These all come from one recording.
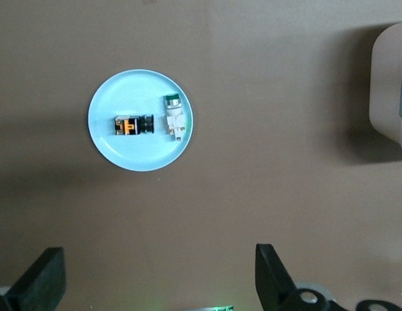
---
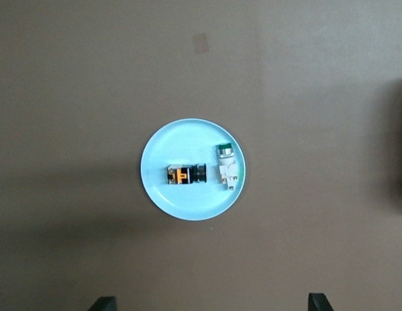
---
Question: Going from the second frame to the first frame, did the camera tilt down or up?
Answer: down

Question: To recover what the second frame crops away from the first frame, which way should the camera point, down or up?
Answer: down

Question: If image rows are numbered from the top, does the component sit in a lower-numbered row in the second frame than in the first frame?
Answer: no

